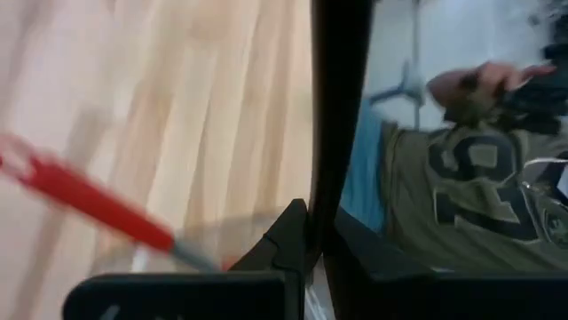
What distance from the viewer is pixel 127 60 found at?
33.9 cm

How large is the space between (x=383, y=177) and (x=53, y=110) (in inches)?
27.14

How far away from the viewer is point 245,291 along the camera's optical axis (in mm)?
35

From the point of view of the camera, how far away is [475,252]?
25.55 inches

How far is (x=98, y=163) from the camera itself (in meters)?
0.306

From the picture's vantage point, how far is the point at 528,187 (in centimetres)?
63.3

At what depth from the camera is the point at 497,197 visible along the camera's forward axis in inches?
25.74

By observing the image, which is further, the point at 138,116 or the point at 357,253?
the point at 138,116

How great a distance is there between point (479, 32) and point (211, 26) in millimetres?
3736

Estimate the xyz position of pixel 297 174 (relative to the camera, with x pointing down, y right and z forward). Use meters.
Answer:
(0.019, 0.018, 0.463)

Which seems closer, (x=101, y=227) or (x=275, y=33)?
(x=101, y=227)

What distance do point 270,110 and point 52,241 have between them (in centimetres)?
31.0

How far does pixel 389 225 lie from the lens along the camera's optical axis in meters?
0.741

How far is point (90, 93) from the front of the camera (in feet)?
1.020

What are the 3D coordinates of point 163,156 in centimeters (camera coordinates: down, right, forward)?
(-0.7, -14.8, 34.6)

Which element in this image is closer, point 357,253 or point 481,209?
point 357,253

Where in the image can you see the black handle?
(337,106)

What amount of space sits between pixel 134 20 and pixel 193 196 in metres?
0.228
